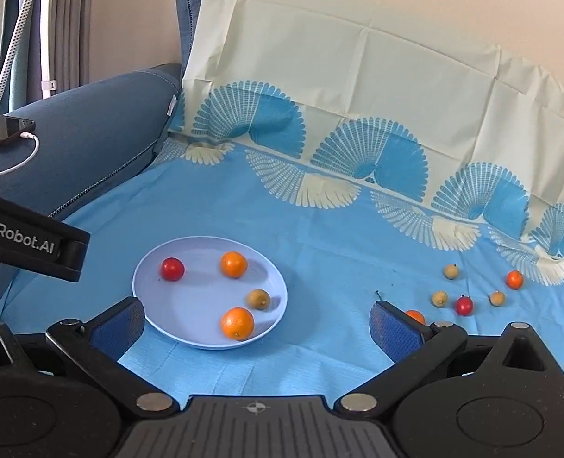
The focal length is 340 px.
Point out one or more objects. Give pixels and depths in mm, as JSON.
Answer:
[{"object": "pale blue plate", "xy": [187, 322], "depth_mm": 386}, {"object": "red fruit", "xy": [172, 269], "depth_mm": 425}, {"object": "brownish fruit", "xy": [258, 299], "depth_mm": 422}]

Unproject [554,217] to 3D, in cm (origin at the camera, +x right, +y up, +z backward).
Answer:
(70.3, 2.4, -68.7)

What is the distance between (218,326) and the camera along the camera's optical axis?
1.280ft

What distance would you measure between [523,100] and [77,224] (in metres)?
0.934

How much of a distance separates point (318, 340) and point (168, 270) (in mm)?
206

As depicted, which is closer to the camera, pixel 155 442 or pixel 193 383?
pixel 155 442

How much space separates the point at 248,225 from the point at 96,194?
267 millimetres

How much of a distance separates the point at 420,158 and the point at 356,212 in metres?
0.208

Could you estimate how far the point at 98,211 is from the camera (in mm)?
501

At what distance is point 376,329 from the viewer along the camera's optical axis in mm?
128

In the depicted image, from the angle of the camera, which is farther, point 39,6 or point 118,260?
point 39,6

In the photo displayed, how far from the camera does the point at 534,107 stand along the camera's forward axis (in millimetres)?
616

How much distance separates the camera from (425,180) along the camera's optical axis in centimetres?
73.0

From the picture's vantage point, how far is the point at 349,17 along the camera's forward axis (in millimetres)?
633

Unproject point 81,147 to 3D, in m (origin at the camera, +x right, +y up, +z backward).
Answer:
(-0.311, 0.128, -0.467)

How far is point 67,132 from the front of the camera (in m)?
0.442

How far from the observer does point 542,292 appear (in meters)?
0.563

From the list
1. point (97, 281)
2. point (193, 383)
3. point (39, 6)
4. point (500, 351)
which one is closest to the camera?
point (500, 351)
